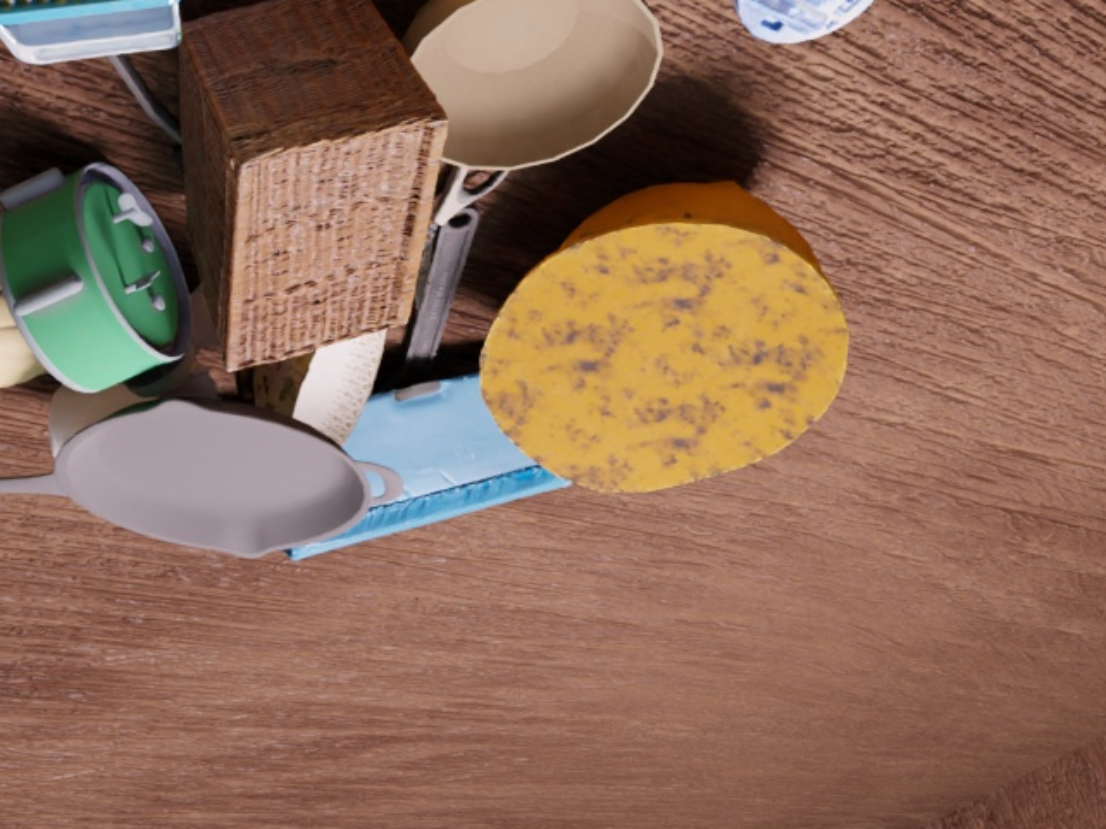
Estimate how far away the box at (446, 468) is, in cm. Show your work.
Edge pixels: (287, 554), (566, 479)
Actual size ≈ 21.4 cm
Apparent size = √((566 - 287)² + (554 - 479)²) = 289 px
Focal length ≈ 1580 px
Distance = focal length · actual size / apparent size = 1580 · 21.4 / 289 = 117.0 cm
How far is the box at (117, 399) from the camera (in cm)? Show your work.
Edge pixels: (50, 451), (208, 338)
Actual size ≈ 12.9 cm
Apparent size = √((208 - 50)² + (451 - 338)²) = 194 px
Distance = focal length · actual size / apparent size = 1580 · 12.9 / 194 = 105.1 cm
